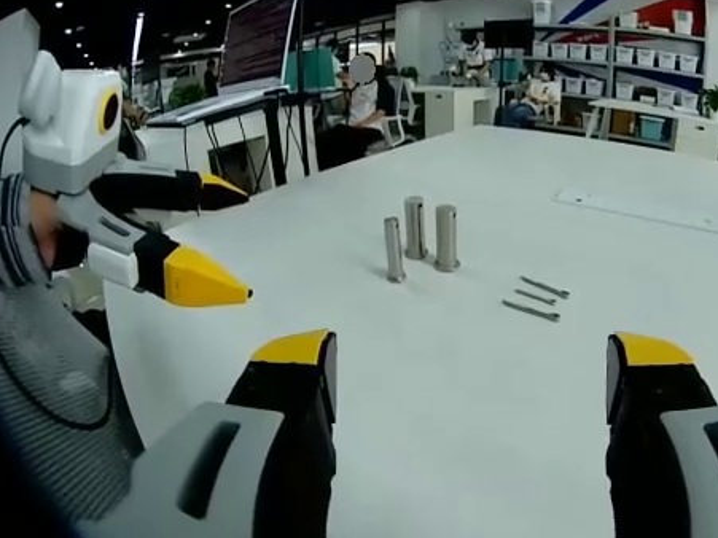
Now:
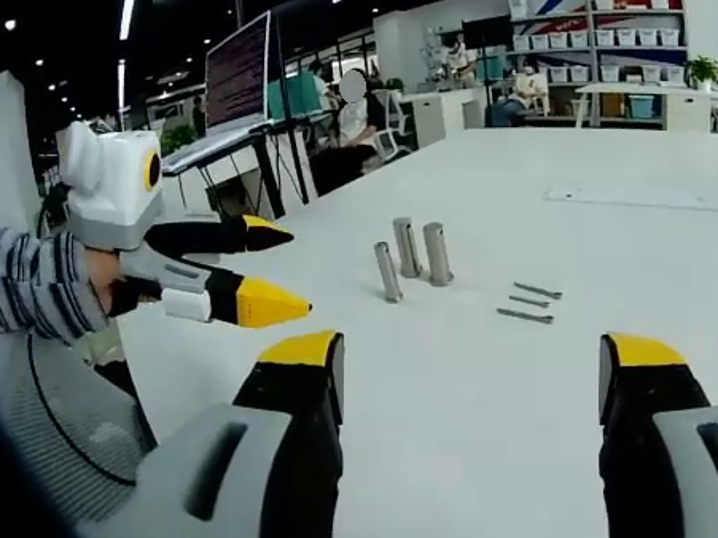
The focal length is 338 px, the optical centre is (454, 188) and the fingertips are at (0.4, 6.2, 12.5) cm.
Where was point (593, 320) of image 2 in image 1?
[601, 322]
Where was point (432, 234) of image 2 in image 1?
[444, 216]
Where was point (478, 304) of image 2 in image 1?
[482, 294]
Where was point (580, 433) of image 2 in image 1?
[584, 434]
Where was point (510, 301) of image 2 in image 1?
[516, 295]
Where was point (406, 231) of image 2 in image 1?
[417, 211]
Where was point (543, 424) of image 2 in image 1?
[546, 421]
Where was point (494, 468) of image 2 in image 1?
[493, 463]
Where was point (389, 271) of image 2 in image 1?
[395, 249]
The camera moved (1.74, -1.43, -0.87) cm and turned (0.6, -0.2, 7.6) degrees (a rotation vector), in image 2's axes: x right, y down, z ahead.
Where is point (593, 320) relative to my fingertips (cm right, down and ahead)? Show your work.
In image 1: (601, 322)
Lens distortion: too large to triangulate
Depth ~ 25.5 cm
Right of the camera ~ 11.8 cm
Down from the camera ~ 11.2 cm
Offset = (right, down, depth) - fingertips = (11.8, 11.2, 25.5) - (0.4, 6.2, 12.5) = (11.4, 5.0, 13.0) cm
Is that point where the fingertips would close? no
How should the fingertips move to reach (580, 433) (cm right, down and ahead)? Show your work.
In image 1: (584, 434)
Lens distortion: too large to triangulate
Depth ~ 15.7 cm
Right of the camera ~ 7.8 cm
Down from the camera ~ 15.1 cm
Offset = (right, down, depth) - fingertips = (7.8, 15.1, 15.7) - (0.4, 6.2, 12.5) = (7.4, 8.9, 3.2) cm
Is that point where the fingertips would close? no
